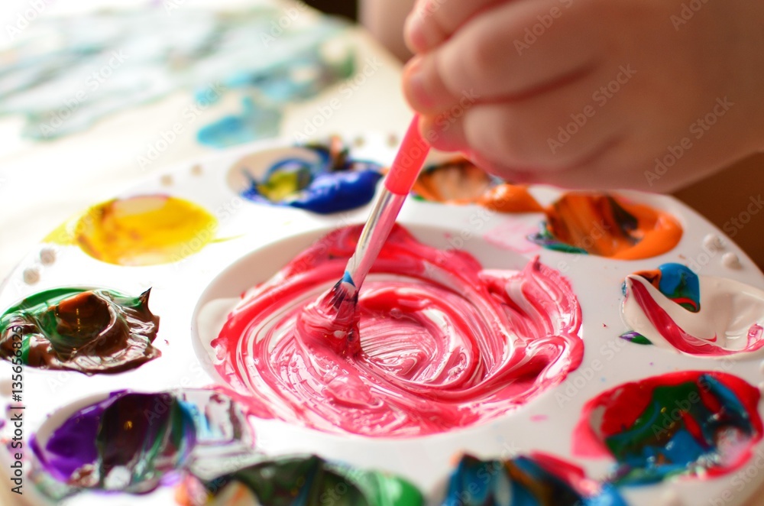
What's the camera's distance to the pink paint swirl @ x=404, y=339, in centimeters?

About 21.1 cm from the camera.

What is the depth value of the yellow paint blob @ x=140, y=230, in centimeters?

The camera is 22.7 cm from the yellow paint blob @ x=140, y=230.

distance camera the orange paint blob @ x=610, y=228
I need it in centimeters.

That's 22.7 cm.

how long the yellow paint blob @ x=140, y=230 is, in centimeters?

Estimated 3.5 cm.

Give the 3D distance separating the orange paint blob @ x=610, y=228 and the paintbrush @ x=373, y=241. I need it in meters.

Straight line: 0.053 m.

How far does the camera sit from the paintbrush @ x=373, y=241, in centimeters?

The paintbrush @ x=373, y=241 sits about 20.4 cm away.

